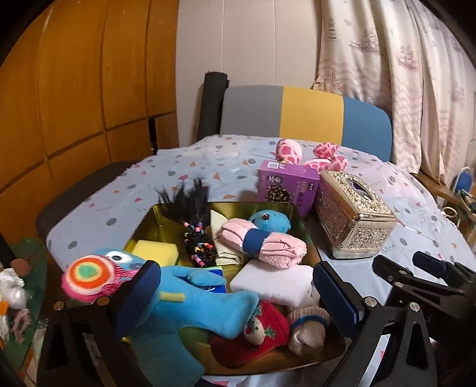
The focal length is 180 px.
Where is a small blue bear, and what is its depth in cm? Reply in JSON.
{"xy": [268, 221], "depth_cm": 26.7}
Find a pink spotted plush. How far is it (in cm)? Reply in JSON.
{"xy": [325, 150], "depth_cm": 42.2}
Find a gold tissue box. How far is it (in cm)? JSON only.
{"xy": [353, 221], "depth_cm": 23.5}
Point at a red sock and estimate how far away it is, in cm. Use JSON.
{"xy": [253, 335], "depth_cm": 15.6}
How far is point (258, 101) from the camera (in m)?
0.969
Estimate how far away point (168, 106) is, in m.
1.216
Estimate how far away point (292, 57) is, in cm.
91.6
